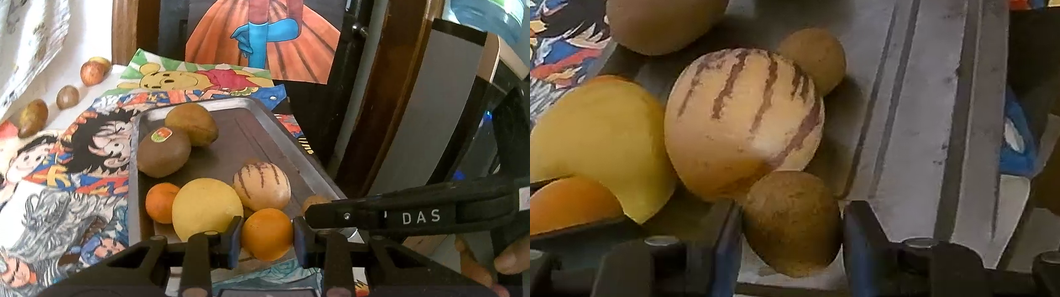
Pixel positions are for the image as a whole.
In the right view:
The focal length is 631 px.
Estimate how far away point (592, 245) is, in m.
0.149
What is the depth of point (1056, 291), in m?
0.076
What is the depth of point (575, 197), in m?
0.164
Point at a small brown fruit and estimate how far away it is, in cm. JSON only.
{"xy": [790, 221], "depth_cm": 13.4}
